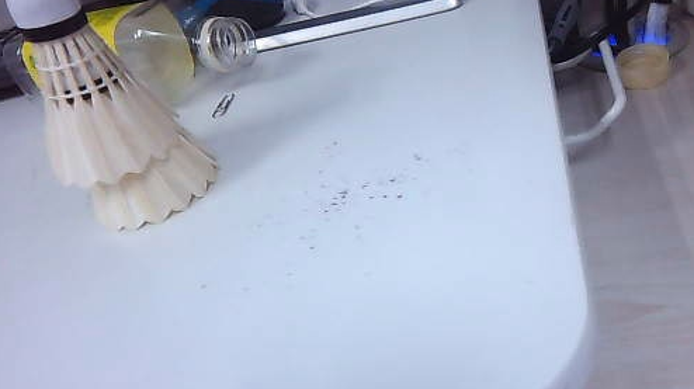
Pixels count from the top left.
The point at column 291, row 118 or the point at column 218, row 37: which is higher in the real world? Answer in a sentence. The one that's higher is the point at column 218, row 37.
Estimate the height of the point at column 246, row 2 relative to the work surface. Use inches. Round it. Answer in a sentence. Measured up from the work surface, the point at column 246, row 2 is at 1 in.
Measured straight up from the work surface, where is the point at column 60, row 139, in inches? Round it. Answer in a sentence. Measured up from the work surface, the point at column 60, row 139 is at 2 in.
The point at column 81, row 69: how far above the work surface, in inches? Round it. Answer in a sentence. Measured up from the work surface, the point at column 81, row 69 is at 3 in.
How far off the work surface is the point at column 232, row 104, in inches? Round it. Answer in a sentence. Measured up from the work surface, the point at column 232, row 104 is at 0 in.
